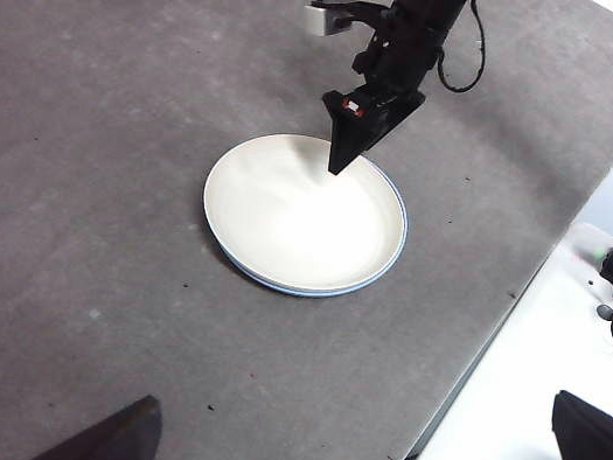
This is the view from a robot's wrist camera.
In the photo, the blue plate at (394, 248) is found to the right of the gripper.
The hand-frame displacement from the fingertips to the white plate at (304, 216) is 0.06 m left, 0.06 m down and 0.44 m forward.
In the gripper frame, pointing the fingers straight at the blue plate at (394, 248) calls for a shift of 0.03 m right and 0.09 m down.
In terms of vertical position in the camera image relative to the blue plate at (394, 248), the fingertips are further down.
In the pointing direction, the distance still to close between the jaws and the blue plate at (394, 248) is 0.41 m.
